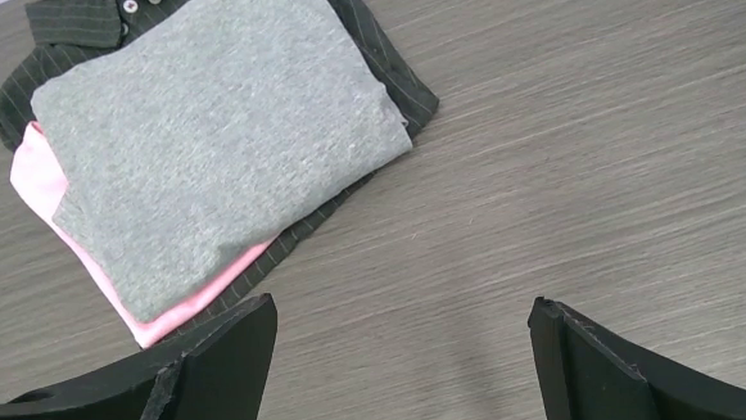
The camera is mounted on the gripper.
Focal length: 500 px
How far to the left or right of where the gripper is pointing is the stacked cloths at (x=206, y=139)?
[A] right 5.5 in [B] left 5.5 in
[B] left 5.5 in
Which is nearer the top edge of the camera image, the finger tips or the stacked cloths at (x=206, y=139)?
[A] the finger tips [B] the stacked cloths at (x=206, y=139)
[B] the stacked cloths at (x=206, y=139)
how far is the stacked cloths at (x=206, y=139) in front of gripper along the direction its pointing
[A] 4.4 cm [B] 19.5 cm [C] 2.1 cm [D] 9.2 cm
[B] 19.5 cm
